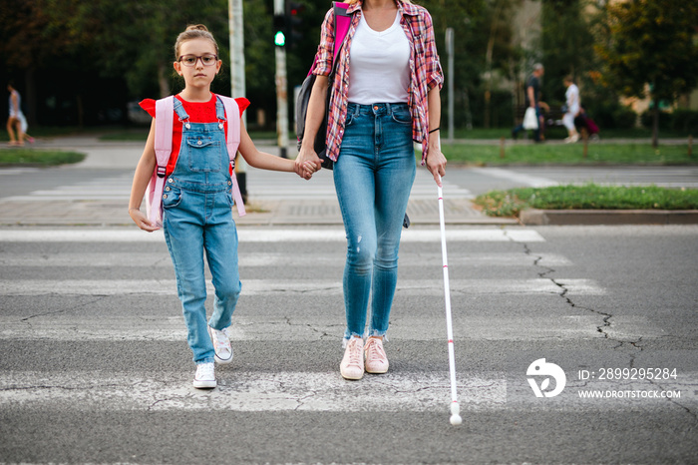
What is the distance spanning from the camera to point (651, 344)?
4477mm

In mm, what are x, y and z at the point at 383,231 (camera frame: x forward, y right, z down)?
(3975, 186, -8)

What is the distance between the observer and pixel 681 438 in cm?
314

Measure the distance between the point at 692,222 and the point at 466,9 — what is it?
101ft

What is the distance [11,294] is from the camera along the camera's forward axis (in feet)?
19.0

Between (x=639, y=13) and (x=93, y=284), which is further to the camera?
(x=639, y=13)

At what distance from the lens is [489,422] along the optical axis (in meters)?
3.34

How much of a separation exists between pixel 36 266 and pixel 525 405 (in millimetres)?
5000

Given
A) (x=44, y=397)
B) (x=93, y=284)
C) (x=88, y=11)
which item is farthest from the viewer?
(x=88, y=11)

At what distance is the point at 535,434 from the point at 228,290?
169 centimetres

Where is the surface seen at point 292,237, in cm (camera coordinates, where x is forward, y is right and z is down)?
(823, -63, 6)

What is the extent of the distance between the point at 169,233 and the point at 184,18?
24.9 metres

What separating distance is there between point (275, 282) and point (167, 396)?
2599mm

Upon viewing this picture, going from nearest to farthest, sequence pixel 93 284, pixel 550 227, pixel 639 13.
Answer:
pixel 93 284 → pixel 550 227 → pixel 639 13

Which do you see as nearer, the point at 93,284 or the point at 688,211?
the point at 93,284

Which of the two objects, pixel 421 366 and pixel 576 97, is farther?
pixel 576 97

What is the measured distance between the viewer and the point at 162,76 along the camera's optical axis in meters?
28.0

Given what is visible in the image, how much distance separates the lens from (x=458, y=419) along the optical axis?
327cm

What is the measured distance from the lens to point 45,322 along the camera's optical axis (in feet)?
16.4

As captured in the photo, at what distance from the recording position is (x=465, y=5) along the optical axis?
36.7m

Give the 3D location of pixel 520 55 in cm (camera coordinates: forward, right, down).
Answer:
(3388, 787, -815)

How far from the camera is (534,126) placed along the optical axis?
72.6ft

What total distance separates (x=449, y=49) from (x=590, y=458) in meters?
19.4
